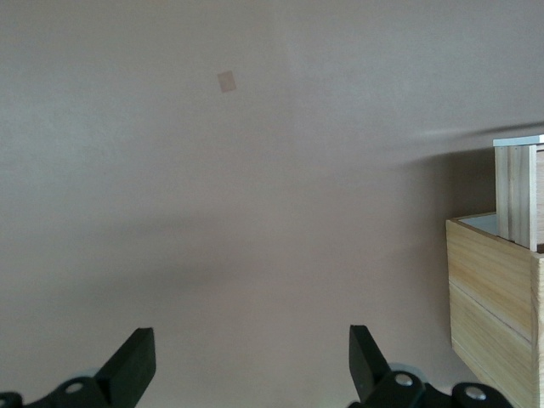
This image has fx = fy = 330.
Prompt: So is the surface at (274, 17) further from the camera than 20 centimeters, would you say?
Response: yes

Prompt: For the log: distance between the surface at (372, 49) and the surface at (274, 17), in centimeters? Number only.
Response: 15.9

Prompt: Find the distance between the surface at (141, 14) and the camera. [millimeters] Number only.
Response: 495

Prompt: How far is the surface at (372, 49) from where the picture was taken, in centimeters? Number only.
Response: 51.1

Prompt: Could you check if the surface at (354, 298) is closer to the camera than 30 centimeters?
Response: no

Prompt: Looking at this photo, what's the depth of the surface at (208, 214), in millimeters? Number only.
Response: 562

